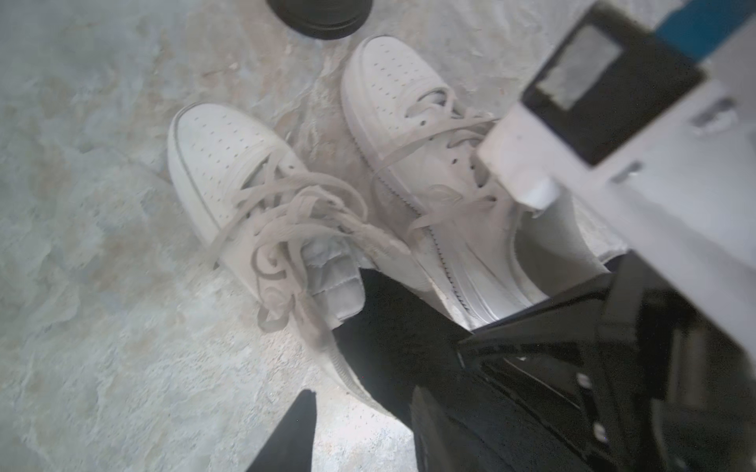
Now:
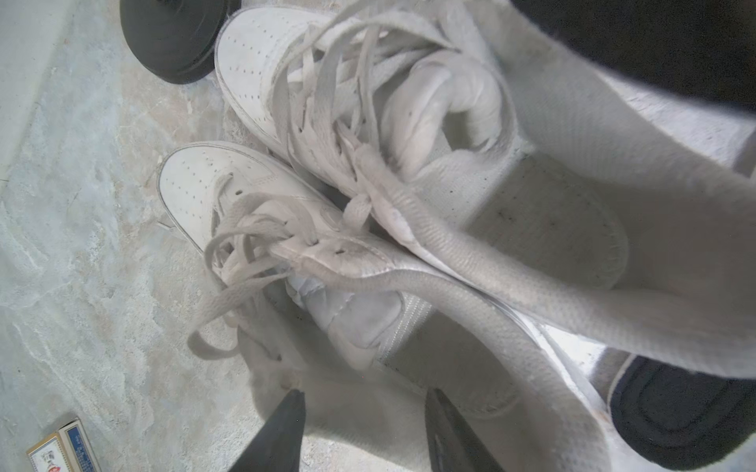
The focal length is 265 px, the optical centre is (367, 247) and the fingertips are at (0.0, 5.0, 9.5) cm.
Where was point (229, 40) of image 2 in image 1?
[381, 47]
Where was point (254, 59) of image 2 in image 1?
[400, 74]
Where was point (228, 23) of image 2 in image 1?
[382, 35]
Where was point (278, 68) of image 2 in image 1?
[427, 95]
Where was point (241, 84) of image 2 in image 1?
[380, 80]
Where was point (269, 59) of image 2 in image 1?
[415, 83]
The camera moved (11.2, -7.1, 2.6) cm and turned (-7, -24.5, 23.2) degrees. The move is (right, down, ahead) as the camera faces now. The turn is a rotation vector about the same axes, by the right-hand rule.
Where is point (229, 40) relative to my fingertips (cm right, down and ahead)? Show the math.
Match in image 1: (381, 47)
Lens distortion: small
Corrected for the turn = (381, 47) rotated by (7, 24.5, -23.2) degrees = (403, -33)
Shift in x = 403 - 229 = 174 px
Pixels from centre = 403 - 367 = 36 px
Depth = (focal length × move right - pixels from centre × move ahead) / shift = (265 × 11.2 - 36 × 2.6) / 174 = (2968 - 93.6) / 174 = 2874.4 / 174 = 16.5 cm
Right of the camera ≈ -8.5 cm
Down from the camera ≈ -12.2 cm
Offset = (right, down, depth) - fingertips = (-8.5, -12.2, 16.5) - (0.0, 5.0, 9.5) = (-8.5, -17.2, 7.0) cm
Between the fingers? no
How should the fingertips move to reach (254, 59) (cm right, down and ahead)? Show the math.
Match in image 1: (400, 74)
Lens distortion: small
Corrected for the turn = (400, 74) rotated by (7, 24.5, -23.2) degrees = (436, -21)
Shift in x = 436 - 254 = 182 px
Pixels from centre = 436 - 367 = 69 px
Depth = (focal length × move right - pixels from centre × move ahead) / shift = (265 × 11.2 - 69 × 2.6) / 182 = (2968 - 179.4) / 182 = 2788.6 / 182 = 15.3 cm
Right of the camera ≈ -6.5 cm
Down from the camera ≈ -10.2 cm
Offset = (right, down, depth) - fingertips = (-6.5, -10.2, 15.3) - (0.0, 5.0, 9.5) = (-6.5, -15.2, 5.8) cm
Between the fingers? no
